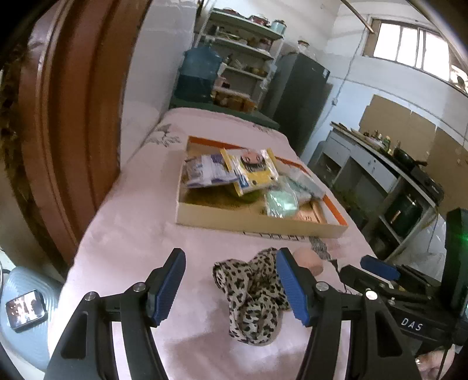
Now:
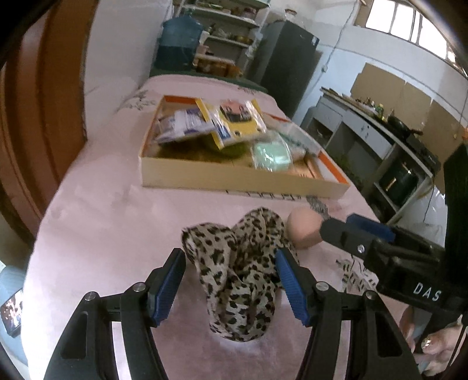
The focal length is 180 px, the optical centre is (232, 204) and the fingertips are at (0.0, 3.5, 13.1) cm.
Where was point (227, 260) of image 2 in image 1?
[246, 286]
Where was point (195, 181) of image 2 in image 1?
[220, 224]
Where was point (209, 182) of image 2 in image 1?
[229, 225]
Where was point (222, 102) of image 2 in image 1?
[242, 152]
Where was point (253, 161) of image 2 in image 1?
[266, 207]
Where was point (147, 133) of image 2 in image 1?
[180, 177]
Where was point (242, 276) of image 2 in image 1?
[255, 298]
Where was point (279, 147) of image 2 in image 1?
[288, 195]
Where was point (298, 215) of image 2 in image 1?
[300, 254]
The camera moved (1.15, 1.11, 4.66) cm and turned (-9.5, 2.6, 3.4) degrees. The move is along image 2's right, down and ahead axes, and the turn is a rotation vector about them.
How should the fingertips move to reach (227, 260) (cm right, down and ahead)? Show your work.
Match in image 1: (246, 286)
Lens distortion: too large to triangulate
Depth by eye ~ 10.1 cm
Right of the camera = (x - centre x) * depth / focal length = (227 - 232) * 10.1 / 180 = -0.3 cm
Down from the camera = (y - centre y) * depth / focal length = (260 - 204) * 10.1 / 180 = 3.1 cm
Offset = (right, down, depth) - fingertips = (-0.3, 3.1, 10.1) - (0.0, 3.5, 13.1) = (-0.3, -0.4, -3.0) cm
Between the fingers? maybe
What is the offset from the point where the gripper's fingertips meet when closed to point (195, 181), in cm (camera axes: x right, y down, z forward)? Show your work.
Match in image 1: (220, 224)
Lens distortion: small
With the camera's turn undone = (220, 224) rotated by (9.5, -2.6, -3.4) degrees = (212, 195)
Parallax in x = 212 - 195 = 17 px
Pixels from centre = 212 - 232 = -20 px
Depth = (focal length * move right - pixels from centre * move ahead) / parallax = (180 * 1.15 - (-20) * 4.66) / 17 = (207 - (-93.2)) / 17 = 300.2 / 17 = 17.7 cm
Right of the camera = (x - centre x) * depth / focal length = (195 - 232) * 17.7 / 180 = -3.6 cm
Down from the camera = (y - centre y) * depth / focal length = (181 - 204) * 17.7 / 180 = -2.3 cm
Offset = (right, down, depth) - fingertips = (-3.6, -2.3, 17.7) - (0.0, 3.5, 13.1) = (-3.6, -5.8, 4.6) cm
Between the fingers? no
